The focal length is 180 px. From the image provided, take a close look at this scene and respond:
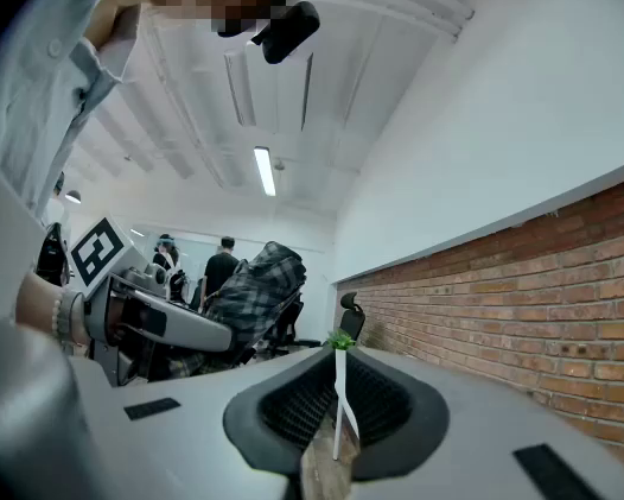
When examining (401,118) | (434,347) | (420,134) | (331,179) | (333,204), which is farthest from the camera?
(333,204)

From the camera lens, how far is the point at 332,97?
173.6cm

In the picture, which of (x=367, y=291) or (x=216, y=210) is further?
(x=216, y=210)

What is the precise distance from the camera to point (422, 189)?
101.8 cm

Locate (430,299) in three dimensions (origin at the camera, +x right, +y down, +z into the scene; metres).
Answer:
(0.767, 0.328, 0.991)

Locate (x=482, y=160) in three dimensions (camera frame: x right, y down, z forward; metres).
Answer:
(0.732, -0.409, 0.534)

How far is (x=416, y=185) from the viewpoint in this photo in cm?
109.5

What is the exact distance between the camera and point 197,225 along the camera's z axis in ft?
14.779

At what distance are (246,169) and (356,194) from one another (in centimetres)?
239.9

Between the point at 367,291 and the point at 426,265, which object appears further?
the point at 367,291

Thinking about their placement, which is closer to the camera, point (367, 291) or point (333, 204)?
point (367, 291)

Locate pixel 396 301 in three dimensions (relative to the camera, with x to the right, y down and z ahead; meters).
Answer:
(0.748, 0.457, 1.439)

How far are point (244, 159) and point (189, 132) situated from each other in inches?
45.64

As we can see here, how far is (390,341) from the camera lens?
1407mm

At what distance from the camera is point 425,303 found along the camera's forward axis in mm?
1039

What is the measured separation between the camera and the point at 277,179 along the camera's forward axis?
11.822ft

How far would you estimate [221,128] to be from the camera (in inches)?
101.29

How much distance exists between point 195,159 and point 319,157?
2925 millimetres

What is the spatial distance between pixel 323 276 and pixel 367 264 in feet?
8.131

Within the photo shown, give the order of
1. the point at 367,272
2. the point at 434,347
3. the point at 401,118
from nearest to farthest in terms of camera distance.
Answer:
the point at 434,347 < the point at 401,118 < the point at 367,272

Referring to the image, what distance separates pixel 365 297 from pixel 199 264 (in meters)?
4.298

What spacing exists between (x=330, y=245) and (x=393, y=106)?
10.790 feet

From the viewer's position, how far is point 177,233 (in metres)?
4.518
